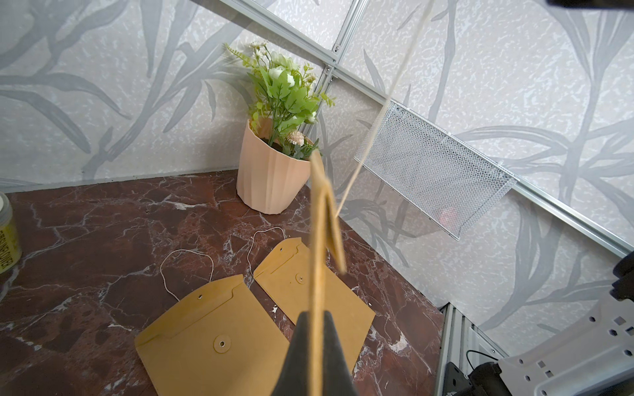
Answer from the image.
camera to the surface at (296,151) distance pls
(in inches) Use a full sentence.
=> The distance between the lens and the surface at (296,151) is 22.8 in.
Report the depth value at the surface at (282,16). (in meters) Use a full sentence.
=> The surface at (282,16) appears at a camera distance of 0.554 m.
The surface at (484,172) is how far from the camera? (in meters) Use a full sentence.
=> The z-distance from the camera to the surface at (484,172) is 0.547 m.
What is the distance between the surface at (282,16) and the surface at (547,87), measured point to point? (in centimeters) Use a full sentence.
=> Going straight from the surface at (282,16) to the surface at (547,87) covers 64.2 cm.
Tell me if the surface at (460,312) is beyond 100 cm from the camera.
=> No.
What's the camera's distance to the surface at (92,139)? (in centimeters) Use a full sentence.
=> From where the picture was taken, the surface at (92,139) is about 42.5 cm away.
